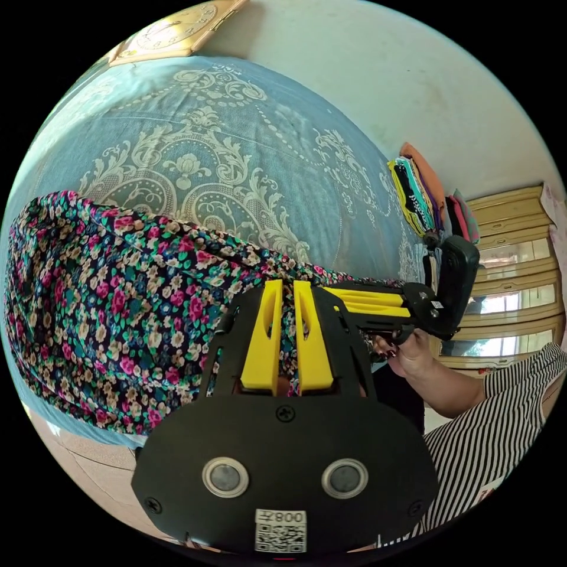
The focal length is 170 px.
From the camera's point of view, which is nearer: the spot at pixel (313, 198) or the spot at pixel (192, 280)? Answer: the spot at pixel (192, 280)
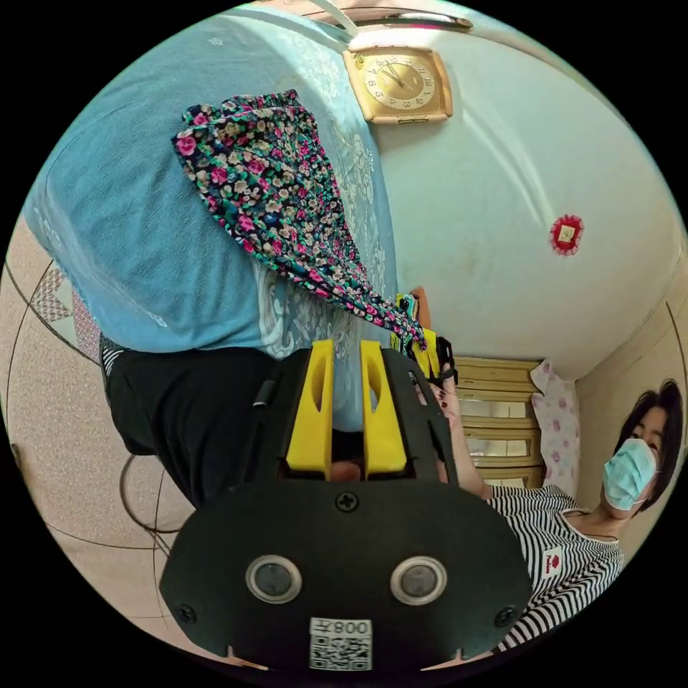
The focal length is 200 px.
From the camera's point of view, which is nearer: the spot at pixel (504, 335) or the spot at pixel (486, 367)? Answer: the spot at pixel (504, 335)
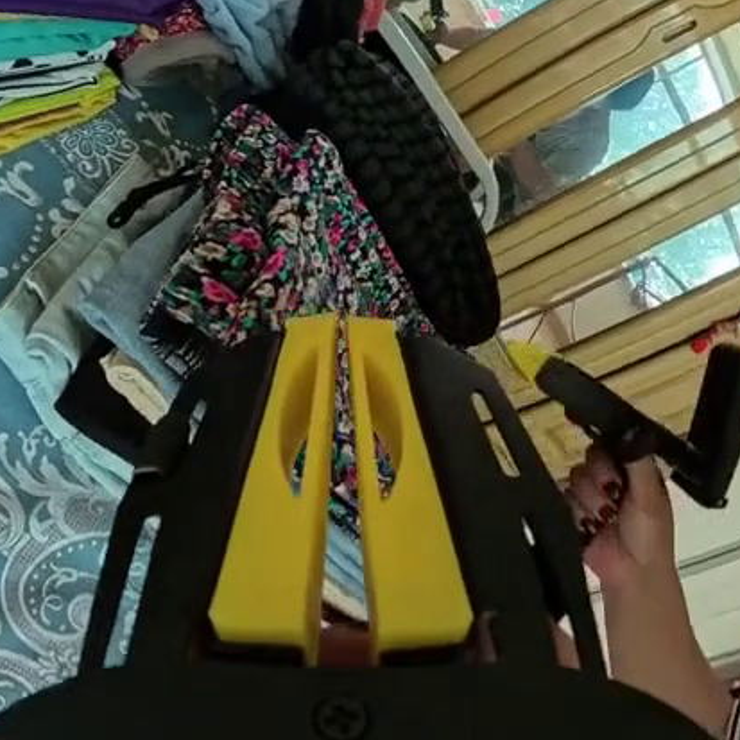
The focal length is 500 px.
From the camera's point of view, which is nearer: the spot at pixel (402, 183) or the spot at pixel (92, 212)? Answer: the spot at pixel (92, 212)
